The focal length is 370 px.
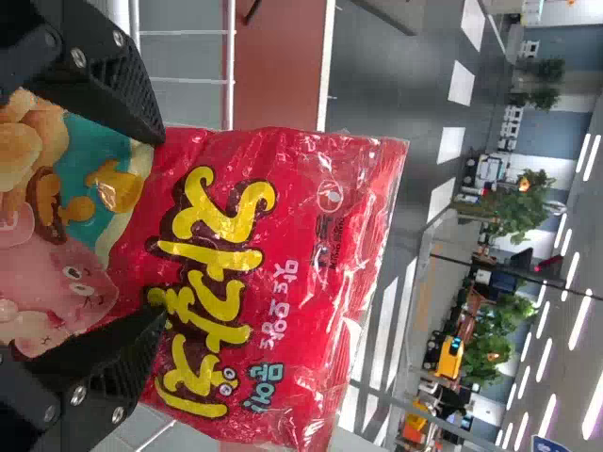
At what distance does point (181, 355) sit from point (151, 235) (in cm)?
5.1

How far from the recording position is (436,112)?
14.637 ft

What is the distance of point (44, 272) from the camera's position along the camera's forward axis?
162mm

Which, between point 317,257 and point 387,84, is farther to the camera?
point 387,84

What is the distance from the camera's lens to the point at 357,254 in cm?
15.5

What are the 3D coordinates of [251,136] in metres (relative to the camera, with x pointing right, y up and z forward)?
(-0.023, 0.037, 0.158)

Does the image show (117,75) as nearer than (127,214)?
Yes

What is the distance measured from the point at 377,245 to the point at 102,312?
12.6 cm

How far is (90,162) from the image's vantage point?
6.43 inches

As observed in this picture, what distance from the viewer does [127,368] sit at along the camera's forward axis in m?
0.118

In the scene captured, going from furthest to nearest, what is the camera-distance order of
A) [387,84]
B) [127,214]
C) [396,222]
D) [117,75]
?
[396,222], [387,84], [127,214], [117,75]

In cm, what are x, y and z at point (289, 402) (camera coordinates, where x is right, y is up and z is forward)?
(-0.6, -7.3, 15.0)

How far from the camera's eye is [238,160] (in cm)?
15.4

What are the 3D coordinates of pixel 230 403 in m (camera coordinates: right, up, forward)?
(-0.031, -0.074, 0.152)

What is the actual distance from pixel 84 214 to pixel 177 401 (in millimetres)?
91

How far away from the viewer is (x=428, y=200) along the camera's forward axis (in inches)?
197.66

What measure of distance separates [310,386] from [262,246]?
0.198 feet

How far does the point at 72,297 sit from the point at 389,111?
3.473 m

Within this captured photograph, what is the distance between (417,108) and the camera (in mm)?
3929

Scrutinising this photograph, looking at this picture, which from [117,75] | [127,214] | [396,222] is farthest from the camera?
[396,222]

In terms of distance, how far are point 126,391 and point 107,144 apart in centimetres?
10.5

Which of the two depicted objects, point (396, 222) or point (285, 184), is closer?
point (285, 184)

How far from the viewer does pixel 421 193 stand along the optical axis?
15.450 feet
